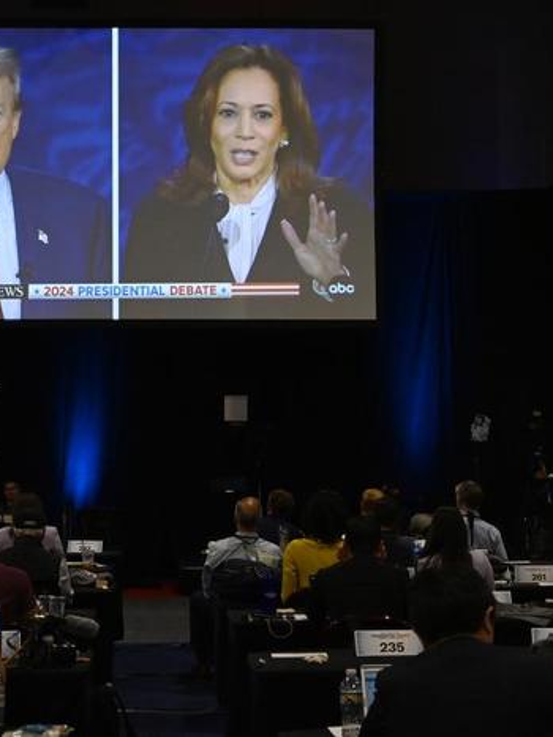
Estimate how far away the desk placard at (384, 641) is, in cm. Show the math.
Opposite edges: (353, 644), (422, 643)
Physical size: about 22.7 cm
Size in the image = sqrt((422 - 353)^2 + (644 - 643)^2) = 69 px
Focal length: about 1530 px
Depth = focal length * physical size / size in the image = 1530 * 22.7 / 69 = 503.3 cm
